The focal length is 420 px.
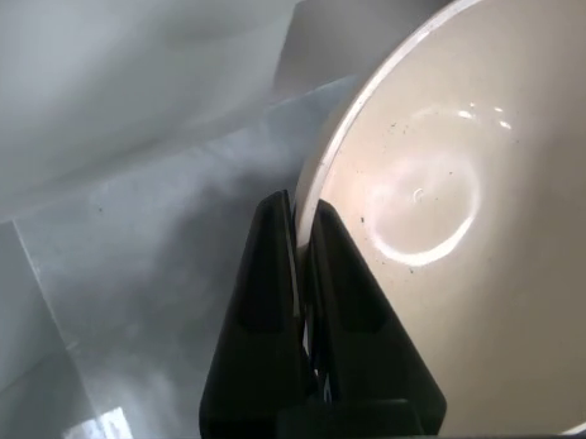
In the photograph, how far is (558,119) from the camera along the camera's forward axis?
0.153 metres

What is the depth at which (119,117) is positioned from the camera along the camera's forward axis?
0.327 m

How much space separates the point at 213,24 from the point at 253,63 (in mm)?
99

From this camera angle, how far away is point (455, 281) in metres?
0.168

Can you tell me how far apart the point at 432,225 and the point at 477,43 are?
6.6cm

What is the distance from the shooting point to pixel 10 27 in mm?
164

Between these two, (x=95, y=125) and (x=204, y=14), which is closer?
(x=204, y=14)

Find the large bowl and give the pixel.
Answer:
(494, 211)

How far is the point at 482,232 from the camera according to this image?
16.9cm

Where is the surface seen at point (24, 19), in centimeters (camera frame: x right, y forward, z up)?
(-11.2, 16.4, 8.4)

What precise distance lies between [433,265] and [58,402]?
2.078 ft

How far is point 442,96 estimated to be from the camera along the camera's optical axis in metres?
0.144

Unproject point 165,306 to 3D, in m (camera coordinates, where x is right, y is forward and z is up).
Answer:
(-0.218, 0.680, -0.148)

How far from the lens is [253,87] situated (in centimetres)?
41.1

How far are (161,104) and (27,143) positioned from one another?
0.353ft

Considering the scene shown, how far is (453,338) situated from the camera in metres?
0.163

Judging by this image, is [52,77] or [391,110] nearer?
[391,110]

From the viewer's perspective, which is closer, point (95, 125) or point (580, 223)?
point (580, 223)
